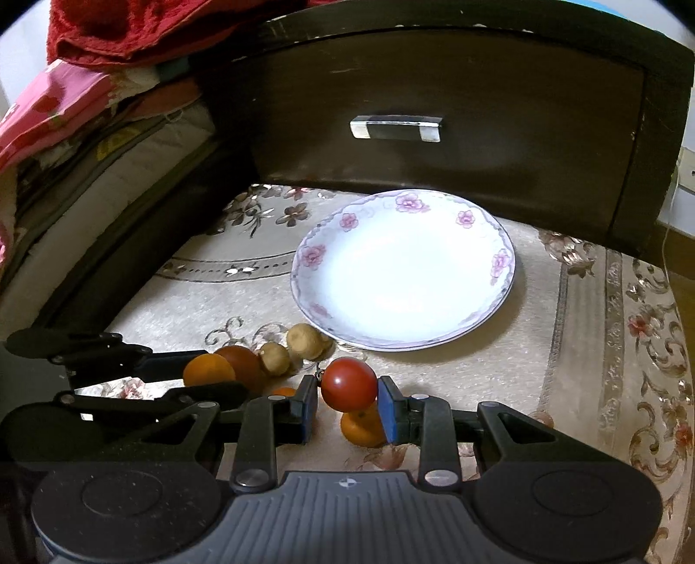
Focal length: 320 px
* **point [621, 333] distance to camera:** 18.9 cm
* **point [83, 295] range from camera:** 28.6 cm
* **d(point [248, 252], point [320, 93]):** 19.4 cm
